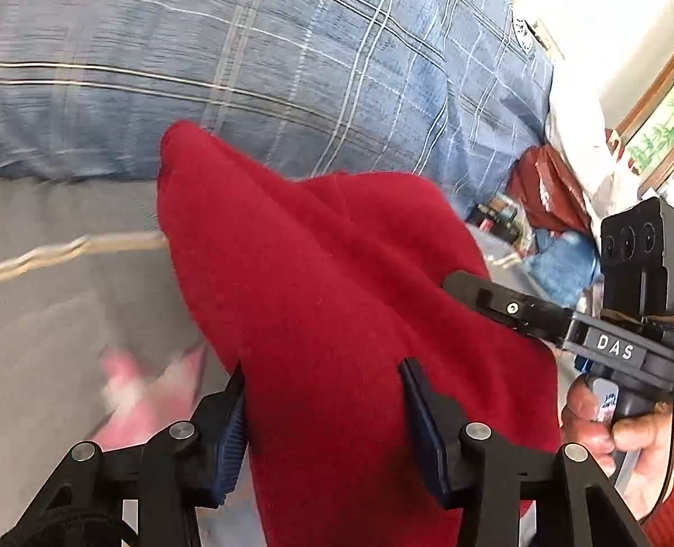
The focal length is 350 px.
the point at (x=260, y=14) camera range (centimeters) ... 27
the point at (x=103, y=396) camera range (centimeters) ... 16
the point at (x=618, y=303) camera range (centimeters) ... 16
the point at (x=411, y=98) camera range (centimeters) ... 42
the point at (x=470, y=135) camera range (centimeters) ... 54
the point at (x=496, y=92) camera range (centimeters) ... 52
